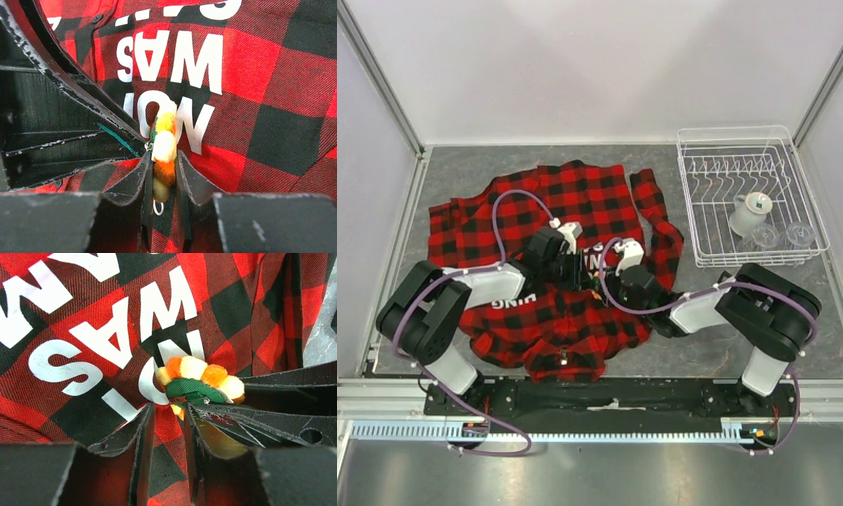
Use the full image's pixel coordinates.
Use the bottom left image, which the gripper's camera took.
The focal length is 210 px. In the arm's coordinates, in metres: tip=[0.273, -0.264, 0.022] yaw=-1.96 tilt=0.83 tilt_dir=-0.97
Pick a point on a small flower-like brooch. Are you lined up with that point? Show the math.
Small flower-like brooch: pixel (200, 377)
Going straight down, the gripper lands at: (168, 405)
Error right in the picture ≈ 0.009 m
Error up in the picture ≈ 0.024 m
Picture right, in the arm's axes = (cos(yaw), sin(yaw)) = (cos(-1.96), sin(-1.96)) = (-0.379, -0.925)
Picture up, in the arm's axes = (-sin(yaw), cos(yaw)) = (0.925, -0.379)
Move = error right · picture right + error up · picture up = 0.009 · (-0.379, -0.925) + 0.024 · (0.925, -0.379) = (0.019, -0.017) m
Target = tip + move = (0.273, -0.264) + (0.019, -0.017) = (0.292, -0.281) m
Length of the move = √(0.019² + (-0.017)²) = 0.025 m
Lined up (within 0.02 m)? 0.025 ≥ 0.02, so no
